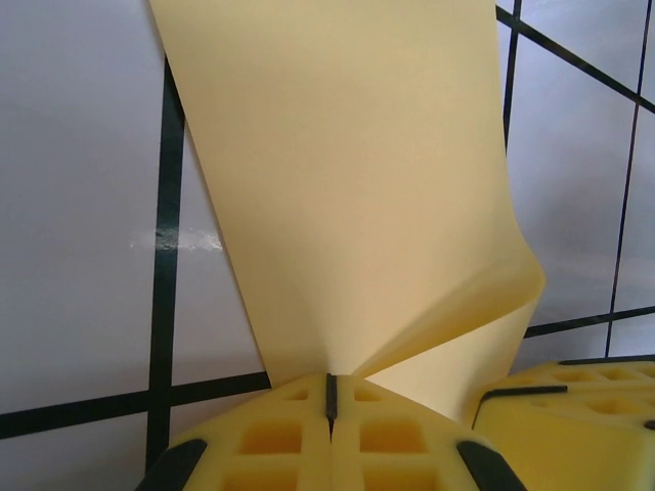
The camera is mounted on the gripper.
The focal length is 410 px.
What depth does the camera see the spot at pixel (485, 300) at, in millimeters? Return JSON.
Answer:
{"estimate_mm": 126}
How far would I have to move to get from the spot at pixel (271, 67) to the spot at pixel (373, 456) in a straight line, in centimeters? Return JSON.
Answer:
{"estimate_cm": 7.2}
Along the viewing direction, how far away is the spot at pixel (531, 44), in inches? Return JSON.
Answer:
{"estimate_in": 5.1}
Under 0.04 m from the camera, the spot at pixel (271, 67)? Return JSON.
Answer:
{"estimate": false}
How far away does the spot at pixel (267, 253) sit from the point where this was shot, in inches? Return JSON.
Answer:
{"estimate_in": 3.3}
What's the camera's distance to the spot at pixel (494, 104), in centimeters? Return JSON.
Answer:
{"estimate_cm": 12.2}
